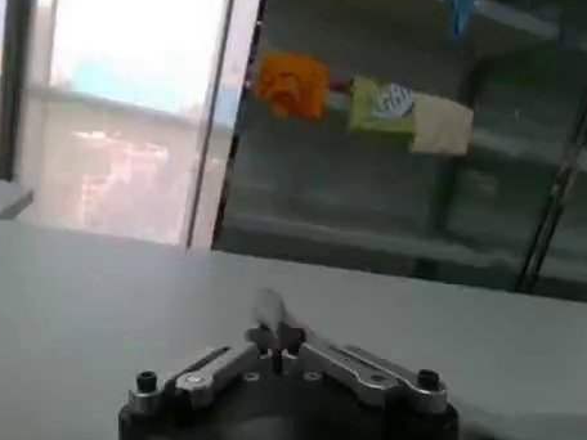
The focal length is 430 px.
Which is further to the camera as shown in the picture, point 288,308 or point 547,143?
point 547,143

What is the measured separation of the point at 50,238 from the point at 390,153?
4.463 ft

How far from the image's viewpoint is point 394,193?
1.688m

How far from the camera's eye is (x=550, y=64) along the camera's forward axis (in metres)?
1.401

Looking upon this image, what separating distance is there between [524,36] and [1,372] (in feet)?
5.291

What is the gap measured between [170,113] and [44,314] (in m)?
1.371

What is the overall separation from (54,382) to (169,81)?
1.471 meters

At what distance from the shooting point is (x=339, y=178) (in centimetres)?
160.2

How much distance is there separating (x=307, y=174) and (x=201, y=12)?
2.292 ft

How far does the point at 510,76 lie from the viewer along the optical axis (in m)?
1.541

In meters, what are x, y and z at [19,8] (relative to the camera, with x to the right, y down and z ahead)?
(-0.938, -0.728, 1.372)

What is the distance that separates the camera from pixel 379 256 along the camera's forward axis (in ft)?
5.503

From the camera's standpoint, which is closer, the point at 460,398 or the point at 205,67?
the point at 460,398

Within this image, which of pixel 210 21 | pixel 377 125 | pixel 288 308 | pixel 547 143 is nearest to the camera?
pixel 288 308

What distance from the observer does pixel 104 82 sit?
149.7 cm

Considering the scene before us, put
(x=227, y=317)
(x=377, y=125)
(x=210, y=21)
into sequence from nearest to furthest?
(x=227, y=317), (x=377, y=125), (x=210, y=21)

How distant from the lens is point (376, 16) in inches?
58.71

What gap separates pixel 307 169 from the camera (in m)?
1.554

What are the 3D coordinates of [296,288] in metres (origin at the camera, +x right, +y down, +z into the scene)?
(0.002, 0.084, 0.517)

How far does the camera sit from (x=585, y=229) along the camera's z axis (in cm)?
201.3

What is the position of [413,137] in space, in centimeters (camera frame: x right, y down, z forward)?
(32.8, -22.9, 122.1)

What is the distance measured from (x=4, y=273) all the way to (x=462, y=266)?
1.500m

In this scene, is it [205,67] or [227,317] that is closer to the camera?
[227,317]
